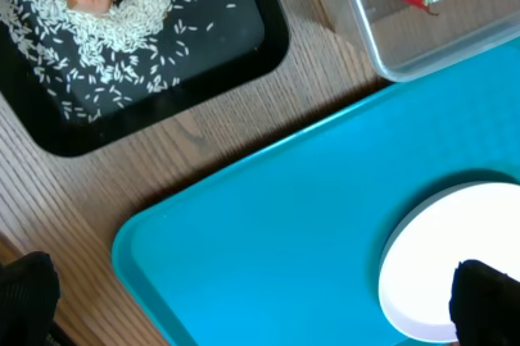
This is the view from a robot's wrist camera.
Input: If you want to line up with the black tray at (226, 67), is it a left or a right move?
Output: Left
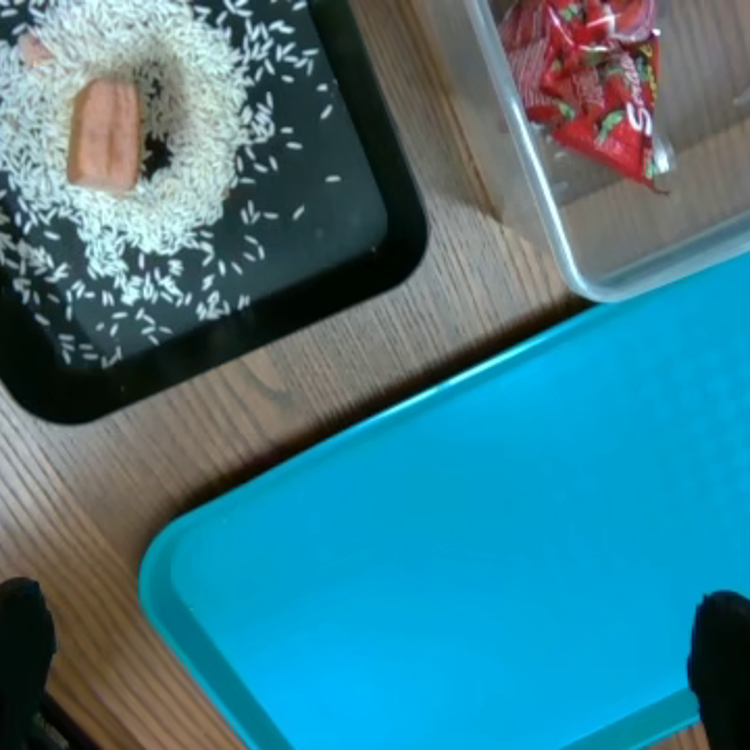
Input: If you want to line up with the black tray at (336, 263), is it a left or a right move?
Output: Left
